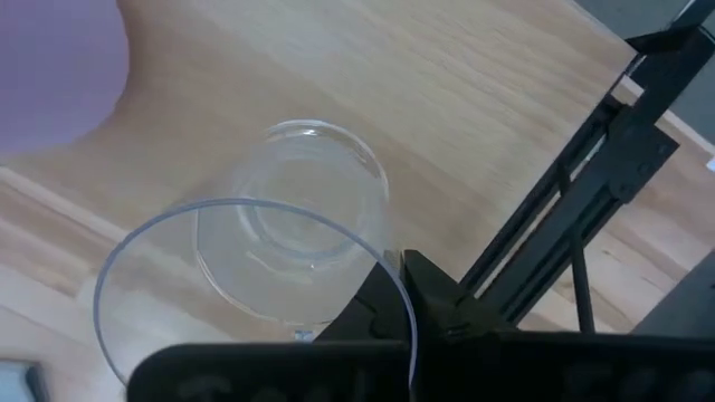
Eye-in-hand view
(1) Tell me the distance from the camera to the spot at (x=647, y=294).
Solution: around 13.9 in
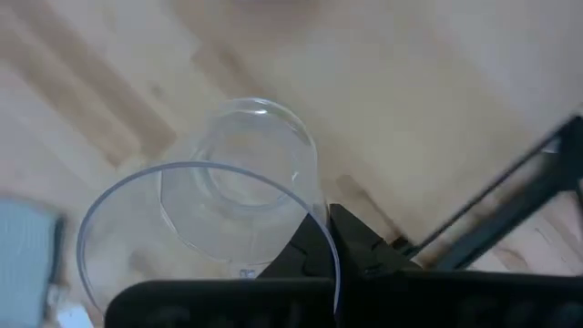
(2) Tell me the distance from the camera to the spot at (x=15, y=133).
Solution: around 13.5 in
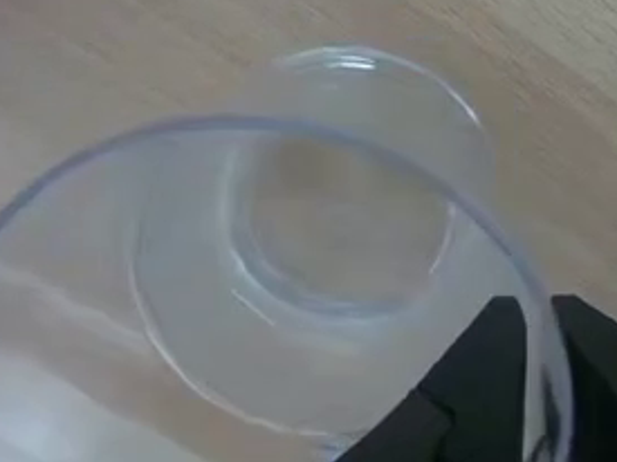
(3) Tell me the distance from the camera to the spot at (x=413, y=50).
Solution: around 5.9 in
